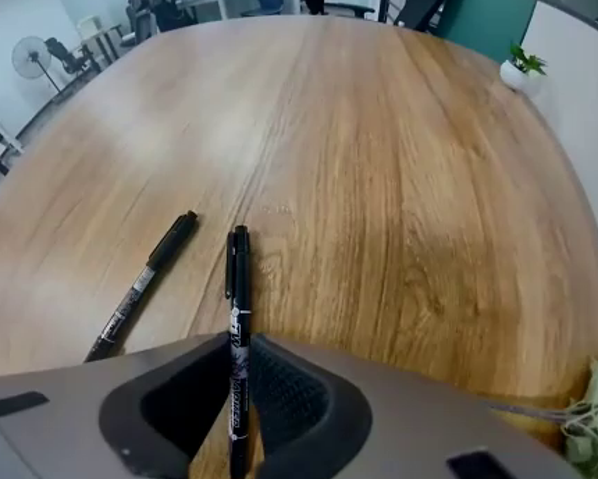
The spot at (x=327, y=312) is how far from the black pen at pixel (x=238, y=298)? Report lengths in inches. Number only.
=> 2.0
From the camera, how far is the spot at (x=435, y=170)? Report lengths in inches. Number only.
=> 6.6
